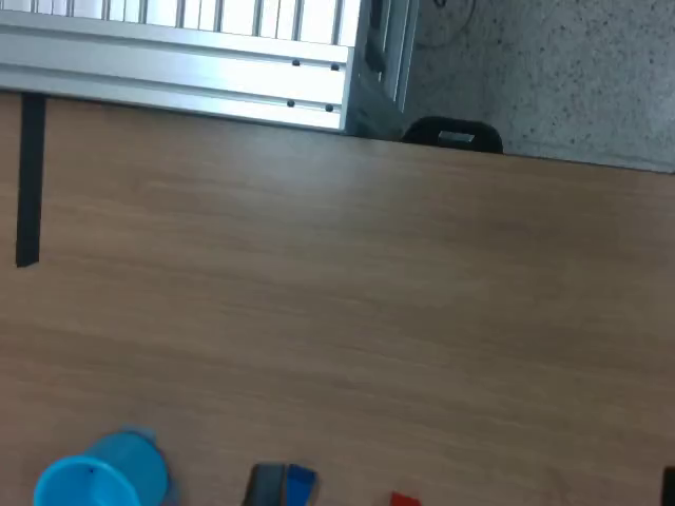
### Tell me the distance from the viewpoint to the floor @ (570, 74). (Unit: millimetres) Digits only.
1162

### Tell me the distance from the viewpoint to point (274, 208). (Unit: millimetres) Digits only.
558

### Tell me the distance from the viewpoint to point (37, 208). (Unit: millimetres) Digits only.
593

### Tell me the distance from the viewpoint to point (593, 388). (Unit: millimetres) Digits only.
538

### Tell me the distance from the viewpoint to point (523, 73). (Unit: millimetres) Digits only.
1173

### Tell me the distance from the viewpoint to point (76, 67). (Unit: millimetres) Digits only.
505

